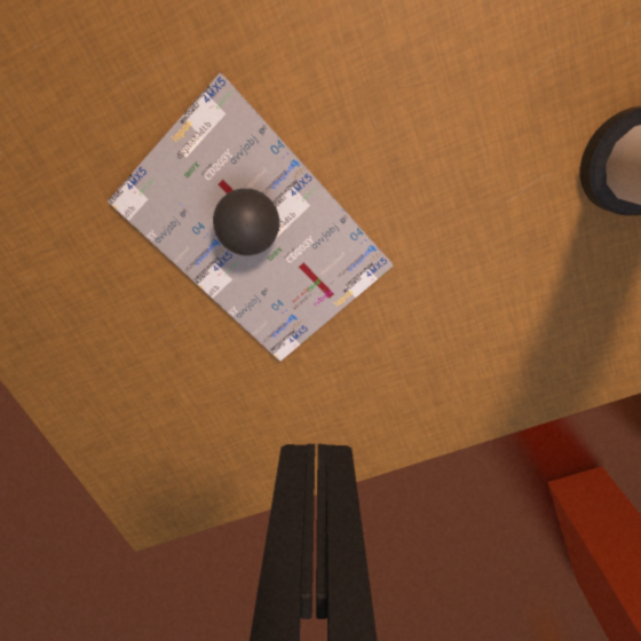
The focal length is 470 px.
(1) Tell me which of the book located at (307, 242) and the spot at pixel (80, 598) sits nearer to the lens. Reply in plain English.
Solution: The book located at (307, 242) is closer to the camera.
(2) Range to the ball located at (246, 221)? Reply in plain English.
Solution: I'd say 37.4 cm.
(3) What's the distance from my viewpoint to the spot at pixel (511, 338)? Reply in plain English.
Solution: The camera is 48.4 cm from the spot at pixel (511, 338).
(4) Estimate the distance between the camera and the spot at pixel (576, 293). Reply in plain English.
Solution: That's 46.4 cm.
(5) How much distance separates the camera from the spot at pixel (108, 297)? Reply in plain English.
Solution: The spot at pixel (108, 297) sits about 47.1 cm away.
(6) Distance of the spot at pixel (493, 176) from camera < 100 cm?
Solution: yep
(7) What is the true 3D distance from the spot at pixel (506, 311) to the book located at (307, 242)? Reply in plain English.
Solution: approx 21.3 cm
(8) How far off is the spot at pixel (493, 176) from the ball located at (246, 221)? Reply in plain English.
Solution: Straight line: 22.6 cm.
